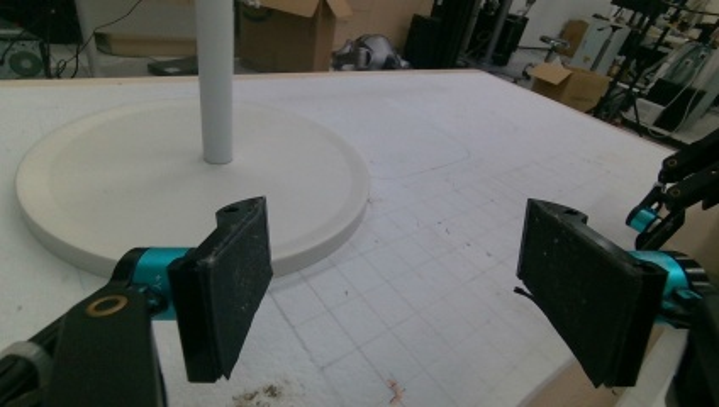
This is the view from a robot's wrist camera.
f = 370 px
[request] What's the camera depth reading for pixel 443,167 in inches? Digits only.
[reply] 13
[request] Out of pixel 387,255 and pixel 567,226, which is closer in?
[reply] pixel 567,226
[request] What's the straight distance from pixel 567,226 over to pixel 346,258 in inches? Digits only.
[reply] 6
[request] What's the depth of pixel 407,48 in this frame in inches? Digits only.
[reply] 130
